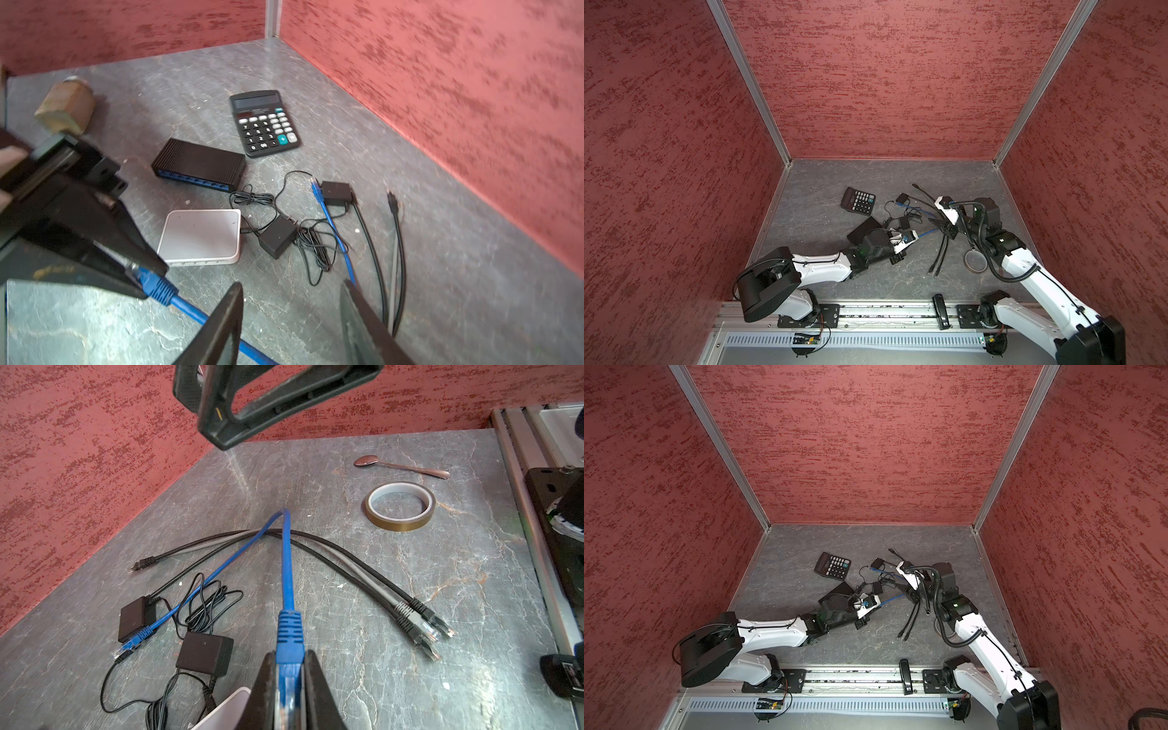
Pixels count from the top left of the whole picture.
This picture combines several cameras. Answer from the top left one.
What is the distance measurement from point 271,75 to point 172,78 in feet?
0.853

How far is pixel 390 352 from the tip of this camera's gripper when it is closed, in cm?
4.8

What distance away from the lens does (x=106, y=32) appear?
53.0 cm

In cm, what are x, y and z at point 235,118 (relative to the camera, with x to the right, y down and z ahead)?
(-11.2, -11.6, 43.2)

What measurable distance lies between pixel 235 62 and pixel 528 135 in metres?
0.677

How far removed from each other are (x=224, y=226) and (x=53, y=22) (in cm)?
62.3

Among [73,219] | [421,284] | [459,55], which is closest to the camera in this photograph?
[73,219]

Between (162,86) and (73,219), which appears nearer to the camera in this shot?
(73,219)

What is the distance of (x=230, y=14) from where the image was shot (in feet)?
2.215

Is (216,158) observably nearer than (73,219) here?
No

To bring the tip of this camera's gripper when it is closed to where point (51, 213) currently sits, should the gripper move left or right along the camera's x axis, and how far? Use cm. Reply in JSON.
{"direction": "left", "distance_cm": 13.9}

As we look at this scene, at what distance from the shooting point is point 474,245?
0.362 m

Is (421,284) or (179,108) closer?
(421,284)

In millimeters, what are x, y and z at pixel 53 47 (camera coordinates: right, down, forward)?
(-567, -293, 493)

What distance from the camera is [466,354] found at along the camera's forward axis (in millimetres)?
268

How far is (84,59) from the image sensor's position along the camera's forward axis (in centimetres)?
53.8

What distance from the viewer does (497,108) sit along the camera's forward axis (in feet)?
1.232

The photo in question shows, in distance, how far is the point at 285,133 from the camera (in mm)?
438

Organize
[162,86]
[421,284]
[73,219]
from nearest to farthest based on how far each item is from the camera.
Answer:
1. [73,219]
2. [421,284]
3. [162,86]

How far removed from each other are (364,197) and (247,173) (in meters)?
0.227

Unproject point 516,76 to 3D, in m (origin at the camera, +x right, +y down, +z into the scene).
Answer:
(0.381, -0.158, 0.342)

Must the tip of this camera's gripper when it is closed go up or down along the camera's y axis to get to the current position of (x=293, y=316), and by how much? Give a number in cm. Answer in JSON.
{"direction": "down", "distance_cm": 11.9}

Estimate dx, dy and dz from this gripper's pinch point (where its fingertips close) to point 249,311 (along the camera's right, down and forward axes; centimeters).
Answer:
(-4.9, 11.1, 16.8)

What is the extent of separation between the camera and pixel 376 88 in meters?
0.554

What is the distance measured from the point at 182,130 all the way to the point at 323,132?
31.0 centimetres

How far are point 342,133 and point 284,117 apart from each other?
14.6cm

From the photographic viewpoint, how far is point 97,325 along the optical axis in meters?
0.235
